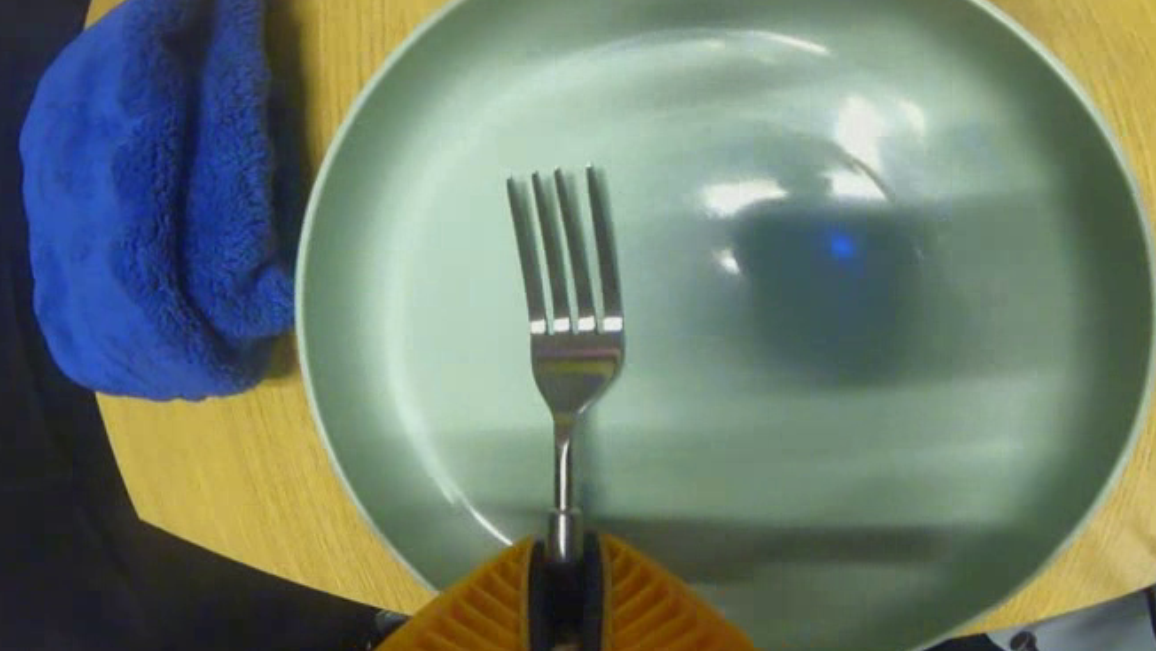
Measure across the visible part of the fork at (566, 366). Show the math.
Physical size: about 2.1 cm
Edges: (533, 371), (621, 360)
Size in the image = sqrt((621 - 533)^2 + (371 - 360)^2) = 89 px
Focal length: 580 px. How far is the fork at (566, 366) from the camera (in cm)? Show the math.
Depth = focal length * physical size / size in the image = 580 * 2.1 / 89 = 13.7 cm
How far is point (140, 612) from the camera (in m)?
0.403
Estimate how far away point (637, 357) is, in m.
0.132
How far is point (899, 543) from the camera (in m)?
0.110
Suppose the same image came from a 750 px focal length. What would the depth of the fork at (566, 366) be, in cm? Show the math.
Depth = focal length * physical size / size in the image = 750 * 2.1 / 89 = 17.7 cm
